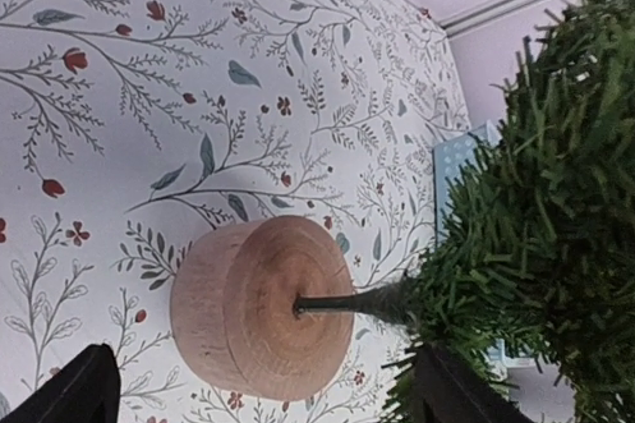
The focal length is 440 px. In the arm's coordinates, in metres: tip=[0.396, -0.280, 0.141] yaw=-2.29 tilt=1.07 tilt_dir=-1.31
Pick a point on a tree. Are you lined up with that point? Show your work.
Tree: pixel (553, 263)
Going straight down, the gripper lands at: (64, 330)
Error right in the picture ≈ 0.077 m
Error up in the picture ≈ 0.022 m
Picture right, in the arm's axes = (cos(yaw), sin(yaw)) = (cos(-2.29), sin(-2.29)) = (-0.659, -0.752)
Picture up, in the arm's axes = (-sin(yaw), cos(yaw)) = (0.752, -0.659)
Move = error right * picture right + error up * picture up = 0.077 * (-0.659, -0.752) + 0.022 * (0.752, -0.659) = (-0.034, -0.072) m
Target = tip + move = (0.396, -0.280) + (-0.034, -0.072) = (0.362, -0.352) m
Distance to move = sqrt((-0.034)^2 + (-0.072)^2) = 0.080 m
Lined up (within 0.02 m)? 0.080 >= 0.02, so no
